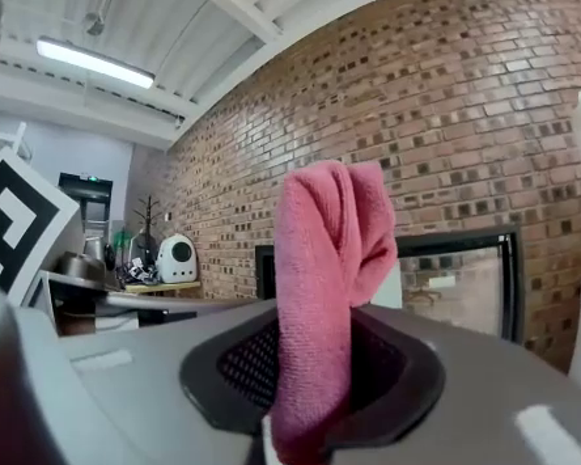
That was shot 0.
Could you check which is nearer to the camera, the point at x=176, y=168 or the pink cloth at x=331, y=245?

the pink cloth at x=331, y=245

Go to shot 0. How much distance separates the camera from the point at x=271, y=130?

113.7 cm

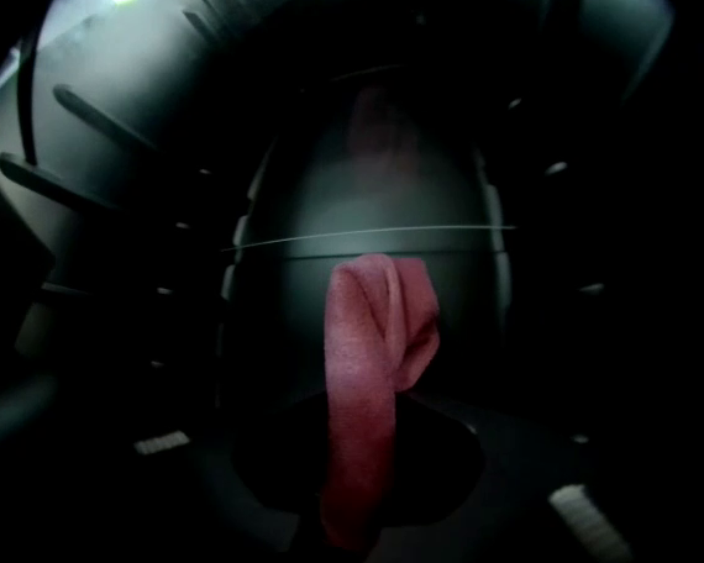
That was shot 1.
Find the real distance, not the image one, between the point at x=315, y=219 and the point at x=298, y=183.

5.9 cm

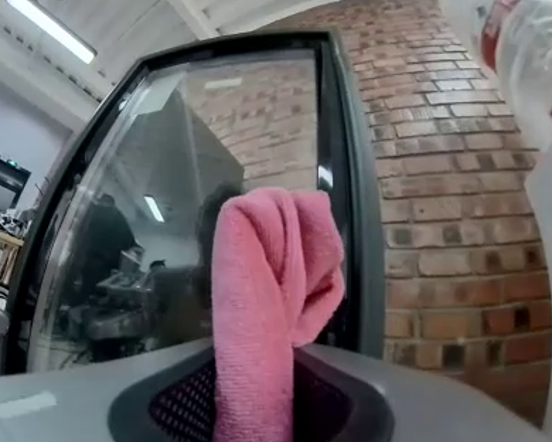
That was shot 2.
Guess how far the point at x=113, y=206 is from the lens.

20.7 cm

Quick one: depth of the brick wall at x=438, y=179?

42.7 cm

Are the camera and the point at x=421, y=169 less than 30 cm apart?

no

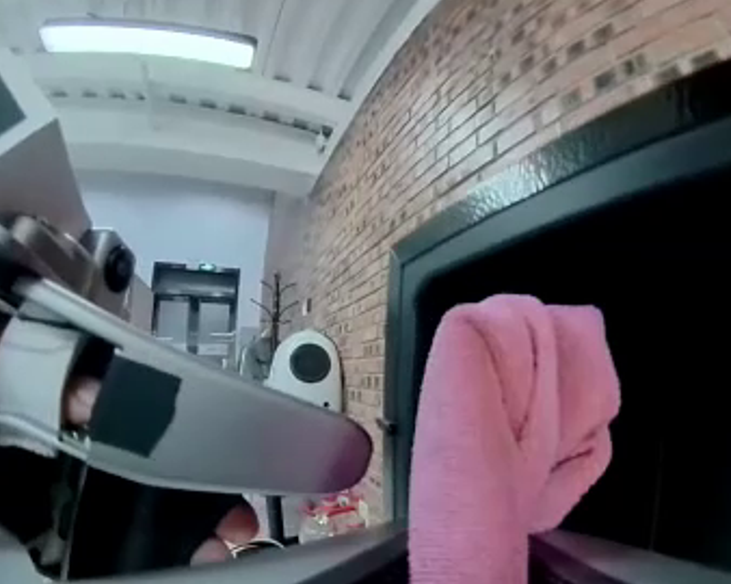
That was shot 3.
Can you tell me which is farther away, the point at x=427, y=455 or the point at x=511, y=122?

the point at x=511, y=122

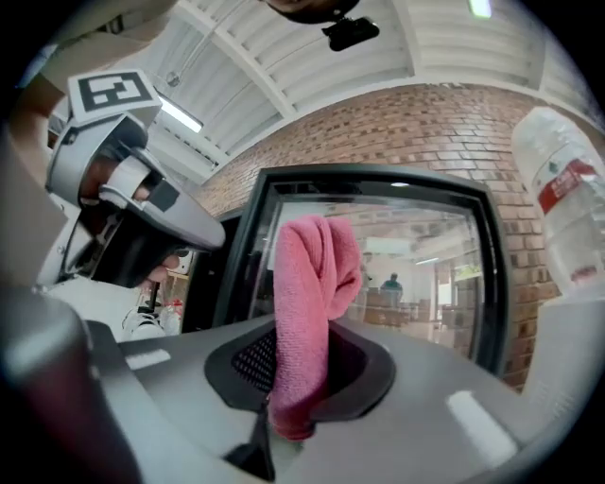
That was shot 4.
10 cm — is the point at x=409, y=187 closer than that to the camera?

no

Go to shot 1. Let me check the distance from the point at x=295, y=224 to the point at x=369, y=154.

10.7 cm

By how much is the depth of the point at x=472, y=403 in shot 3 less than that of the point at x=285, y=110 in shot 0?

98.8 cm

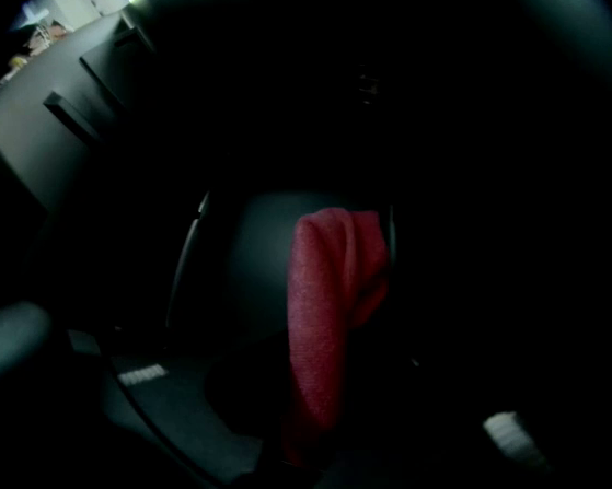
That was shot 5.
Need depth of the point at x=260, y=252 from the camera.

18.2 cm

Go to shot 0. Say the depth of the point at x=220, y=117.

158.7 cm

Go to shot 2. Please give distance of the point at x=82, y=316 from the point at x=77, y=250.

7.6 cm

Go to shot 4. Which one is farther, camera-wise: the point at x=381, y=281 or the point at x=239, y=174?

the point at x=239, y=174

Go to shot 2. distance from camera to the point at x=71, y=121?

198.3 cm

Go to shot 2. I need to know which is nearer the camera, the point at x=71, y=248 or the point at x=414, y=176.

the point at x=71, y=248

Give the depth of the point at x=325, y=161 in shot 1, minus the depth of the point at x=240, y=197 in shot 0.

-113.1 cm

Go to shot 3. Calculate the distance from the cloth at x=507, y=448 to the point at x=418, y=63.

144.4 cm

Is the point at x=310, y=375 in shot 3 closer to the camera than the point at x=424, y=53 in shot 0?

no

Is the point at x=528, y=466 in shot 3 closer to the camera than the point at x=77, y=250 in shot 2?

yes

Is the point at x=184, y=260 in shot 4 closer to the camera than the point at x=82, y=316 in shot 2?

no

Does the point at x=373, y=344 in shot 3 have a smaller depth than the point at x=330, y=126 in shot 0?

no

